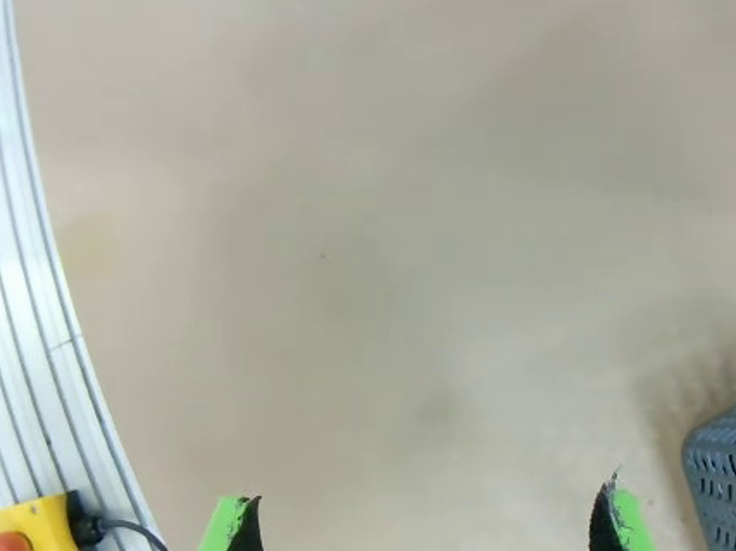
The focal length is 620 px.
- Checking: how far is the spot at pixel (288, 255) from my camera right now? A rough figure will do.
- 36 cm
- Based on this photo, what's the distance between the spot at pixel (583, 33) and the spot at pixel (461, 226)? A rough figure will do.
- 16 cm
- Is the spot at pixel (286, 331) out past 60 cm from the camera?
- no
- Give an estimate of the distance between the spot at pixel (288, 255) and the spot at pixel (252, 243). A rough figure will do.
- 2 cm
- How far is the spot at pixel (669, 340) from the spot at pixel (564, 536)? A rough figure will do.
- 13 cm
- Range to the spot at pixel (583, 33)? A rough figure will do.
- 38 cm
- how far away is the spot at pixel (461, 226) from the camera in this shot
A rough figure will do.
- 36 cm
